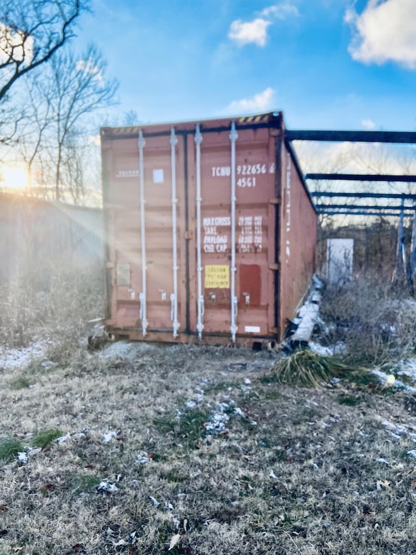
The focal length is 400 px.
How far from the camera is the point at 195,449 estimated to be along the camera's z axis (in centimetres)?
331

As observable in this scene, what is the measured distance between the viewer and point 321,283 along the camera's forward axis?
45.3 ft

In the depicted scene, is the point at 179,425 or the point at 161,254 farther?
the point at 161,254

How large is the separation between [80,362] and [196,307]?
6.01 feet

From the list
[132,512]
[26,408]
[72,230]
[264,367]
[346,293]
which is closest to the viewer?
[132,512]

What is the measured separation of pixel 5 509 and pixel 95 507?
0.58 meters

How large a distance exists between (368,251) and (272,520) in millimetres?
17277

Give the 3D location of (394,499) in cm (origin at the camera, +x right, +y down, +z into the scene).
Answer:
(125, 148, 265)

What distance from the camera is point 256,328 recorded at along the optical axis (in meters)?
5.84

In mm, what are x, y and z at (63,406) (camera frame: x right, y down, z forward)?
(-1496, 1338, 4109)

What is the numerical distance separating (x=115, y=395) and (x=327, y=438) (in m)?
2.24

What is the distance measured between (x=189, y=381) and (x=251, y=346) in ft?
4.69

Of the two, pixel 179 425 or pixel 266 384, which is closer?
pixel 179 425

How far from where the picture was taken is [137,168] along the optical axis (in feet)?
20.2

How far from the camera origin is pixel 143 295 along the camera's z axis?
6.20 metres

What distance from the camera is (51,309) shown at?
26.9 feet

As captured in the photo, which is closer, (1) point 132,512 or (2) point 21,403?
(1) point 132,512

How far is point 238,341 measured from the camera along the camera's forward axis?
5922 millimetres

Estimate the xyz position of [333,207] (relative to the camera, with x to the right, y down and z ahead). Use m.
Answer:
(5.00, -2.76, 15.79)

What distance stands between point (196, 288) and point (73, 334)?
222 cm

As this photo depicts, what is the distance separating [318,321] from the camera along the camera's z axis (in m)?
7.01

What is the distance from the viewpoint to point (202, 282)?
598 centimetres

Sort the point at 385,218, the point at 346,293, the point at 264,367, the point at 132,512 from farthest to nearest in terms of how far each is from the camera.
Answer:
the point at 385,218
the point at 346,293
the point at 264,367
the point at 132,512
